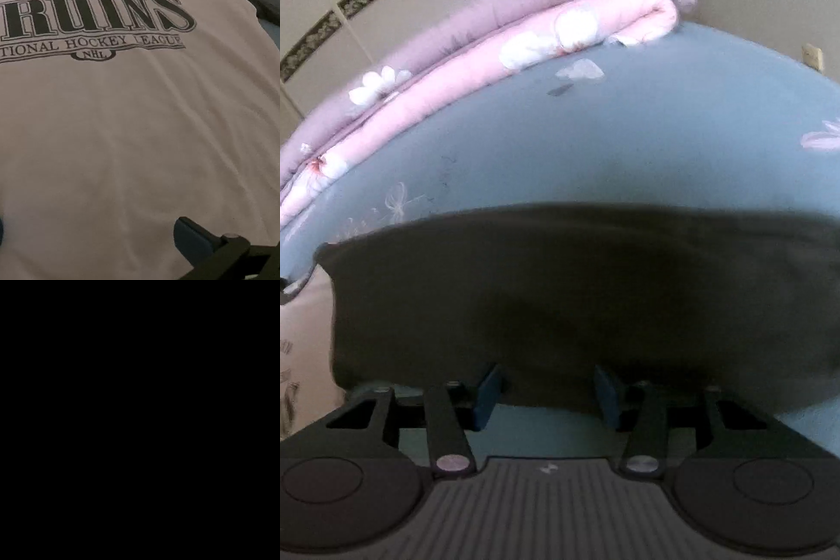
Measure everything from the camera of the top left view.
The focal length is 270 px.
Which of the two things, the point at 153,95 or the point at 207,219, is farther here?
the point at 153,95

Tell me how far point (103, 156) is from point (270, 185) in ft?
0.454

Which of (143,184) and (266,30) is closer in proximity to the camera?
(143,184)

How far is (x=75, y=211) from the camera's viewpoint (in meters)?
0.147

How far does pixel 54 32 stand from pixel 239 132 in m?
0.167

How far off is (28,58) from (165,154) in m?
0.117

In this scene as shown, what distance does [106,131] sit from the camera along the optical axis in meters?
0.175

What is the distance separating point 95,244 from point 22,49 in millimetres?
144

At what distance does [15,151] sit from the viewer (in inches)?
5.86

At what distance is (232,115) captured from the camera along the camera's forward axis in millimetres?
220

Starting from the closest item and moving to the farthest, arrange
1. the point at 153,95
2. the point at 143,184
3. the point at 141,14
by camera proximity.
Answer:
the point at 143,184
the point at 153,95
the point at 141,14

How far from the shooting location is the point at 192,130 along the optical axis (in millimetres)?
199

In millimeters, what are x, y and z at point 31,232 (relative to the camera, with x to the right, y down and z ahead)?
(-58, 50, 134)

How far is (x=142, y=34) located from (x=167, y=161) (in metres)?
0.114

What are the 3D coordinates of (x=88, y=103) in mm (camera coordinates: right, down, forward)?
(-34, -24, 179)

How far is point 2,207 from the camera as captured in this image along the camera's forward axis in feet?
0.437

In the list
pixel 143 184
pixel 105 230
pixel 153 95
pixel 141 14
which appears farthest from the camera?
pixel 141 14

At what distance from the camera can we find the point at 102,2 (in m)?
0.227

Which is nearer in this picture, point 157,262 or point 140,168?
point 157,262

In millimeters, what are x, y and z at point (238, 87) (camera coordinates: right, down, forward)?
(91, -48, 238)

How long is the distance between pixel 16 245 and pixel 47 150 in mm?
59

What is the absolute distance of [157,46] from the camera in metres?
0.225

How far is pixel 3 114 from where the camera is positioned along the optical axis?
155mm
